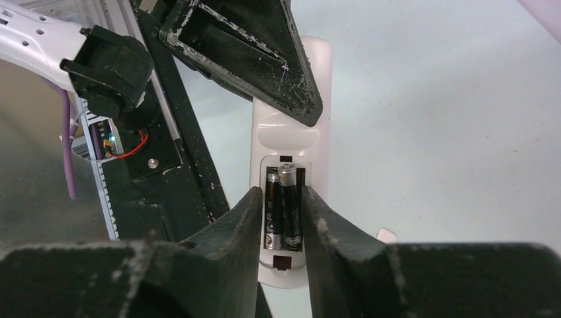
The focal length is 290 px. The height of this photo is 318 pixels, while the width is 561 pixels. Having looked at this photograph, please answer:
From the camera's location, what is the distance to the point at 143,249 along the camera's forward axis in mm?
34

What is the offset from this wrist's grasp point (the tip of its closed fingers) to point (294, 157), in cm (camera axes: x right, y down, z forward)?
(0.7, -1.9, 0.2)

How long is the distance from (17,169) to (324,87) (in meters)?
0.478

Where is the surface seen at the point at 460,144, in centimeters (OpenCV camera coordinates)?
(28.9, -2.6, 45.9)

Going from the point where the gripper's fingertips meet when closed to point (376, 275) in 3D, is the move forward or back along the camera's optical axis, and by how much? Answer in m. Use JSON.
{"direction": "back", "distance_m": 0.106}

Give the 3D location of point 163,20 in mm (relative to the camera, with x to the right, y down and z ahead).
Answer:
(-57, -67, 136)

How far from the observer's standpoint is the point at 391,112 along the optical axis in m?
0.475

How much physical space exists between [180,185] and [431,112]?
0.420 m

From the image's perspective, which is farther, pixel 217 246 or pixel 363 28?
pixel 363 28

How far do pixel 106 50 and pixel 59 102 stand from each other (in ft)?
0.679

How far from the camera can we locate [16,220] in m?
0.377

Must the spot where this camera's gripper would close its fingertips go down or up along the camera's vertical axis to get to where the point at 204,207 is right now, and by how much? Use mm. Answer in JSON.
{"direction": "down", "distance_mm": 49}

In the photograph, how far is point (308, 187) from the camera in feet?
0.456

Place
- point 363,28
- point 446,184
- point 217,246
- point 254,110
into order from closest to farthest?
point 217,246 → point 254,110 → point 446,184 → point 363,28

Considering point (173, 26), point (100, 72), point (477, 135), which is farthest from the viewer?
point (477, 135)

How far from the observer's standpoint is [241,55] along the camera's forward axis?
145 millimetres

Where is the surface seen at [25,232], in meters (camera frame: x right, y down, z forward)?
(-0.340, 0.096, 0.372)

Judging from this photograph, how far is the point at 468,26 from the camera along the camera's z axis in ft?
1.831

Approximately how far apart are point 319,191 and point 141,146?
0.348 metres

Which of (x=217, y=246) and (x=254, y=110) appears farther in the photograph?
(x=254, y=110)

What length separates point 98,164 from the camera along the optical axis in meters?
0.414

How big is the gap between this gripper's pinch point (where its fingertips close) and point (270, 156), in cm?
2.0

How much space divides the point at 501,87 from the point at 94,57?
632 millimetres

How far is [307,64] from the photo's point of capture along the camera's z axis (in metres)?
0.142

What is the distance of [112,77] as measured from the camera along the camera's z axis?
1.018 feet

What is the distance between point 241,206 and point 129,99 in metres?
0.281

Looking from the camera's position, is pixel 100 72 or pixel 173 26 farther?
pixel 100 72
